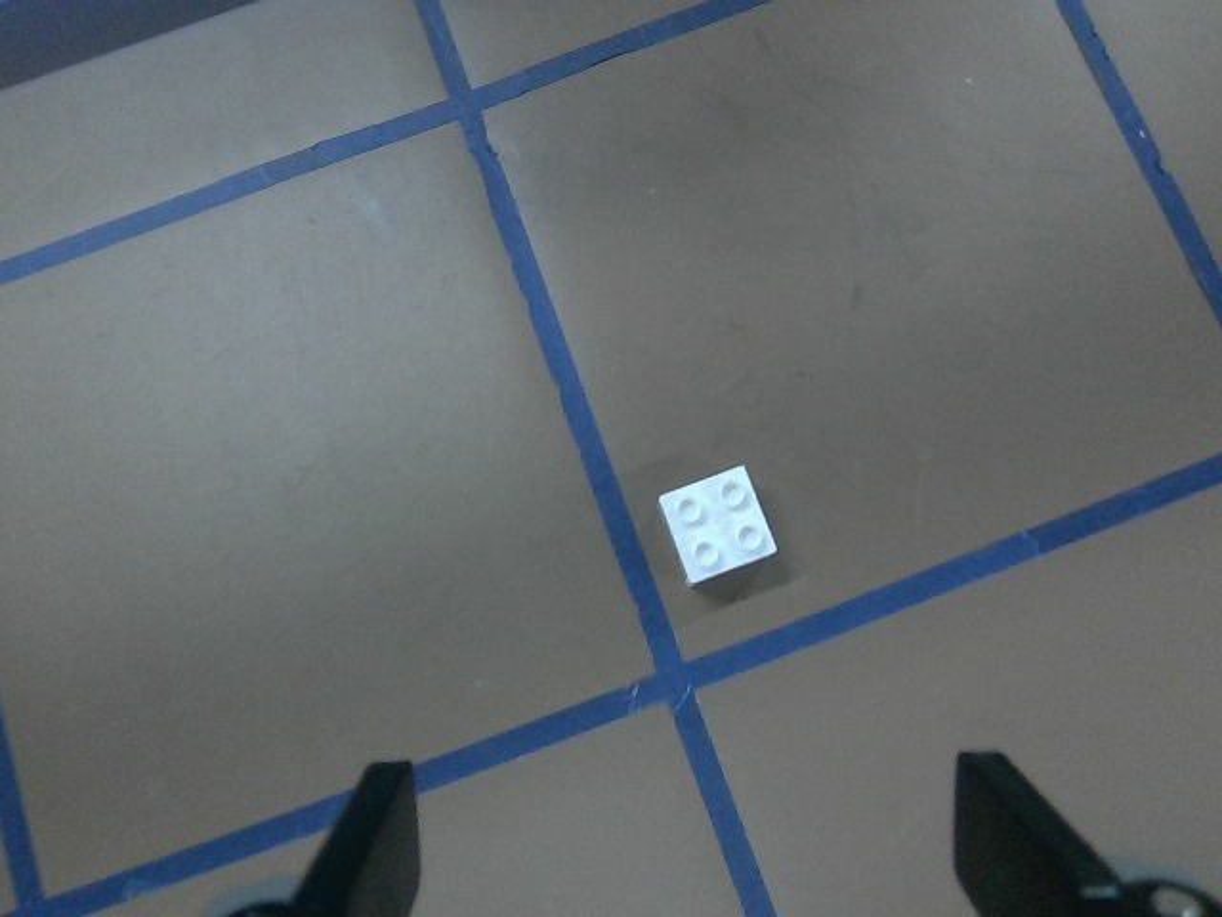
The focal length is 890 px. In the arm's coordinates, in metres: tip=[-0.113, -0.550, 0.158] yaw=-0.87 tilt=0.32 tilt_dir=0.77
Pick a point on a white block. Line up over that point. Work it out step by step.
White block: at (715, 516)
Spot straight below the gripper: (662, 715)
Offset right in the picture: about 0.020 m
Offset up in the picture: about 0.067 m
Picture right, in the arm's axes = (cos(yaw), sin(yaw)) = (cos(-0.87), sin(-0.87)) = (0.645, -0.764)
Picture up, in the arm's axes = (-sin(yaw), cos(yaw)) = (0.764, 0.645)
Move = offset right * picture right + offset up * picture up = 0.020 * (0.645, -0.764) + 0.067 * (0.764, 0.645) = (0.064, 0.028) m
Goal = tip + move = (-0.113, -0.550) + (0.064, 0.028) = (-0.049, -0.522) m
Length of the move = sqrt(0.064^2 + 0.028^2) = 0.070 m
Already lined up (within 0.02 m)? 0.070 >= 0.02, so no
